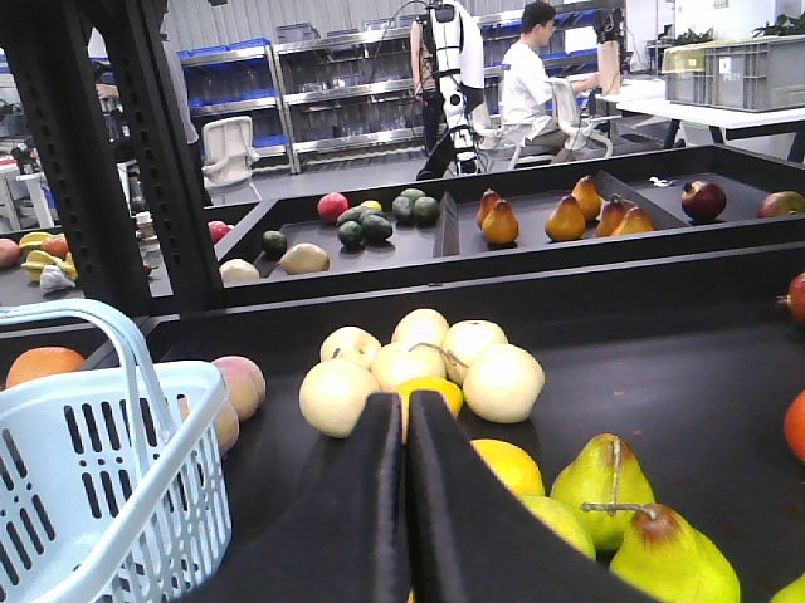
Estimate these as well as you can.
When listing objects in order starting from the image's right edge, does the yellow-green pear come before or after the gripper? Before
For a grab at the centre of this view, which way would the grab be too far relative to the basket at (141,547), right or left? Right
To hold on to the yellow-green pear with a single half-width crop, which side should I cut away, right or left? Left
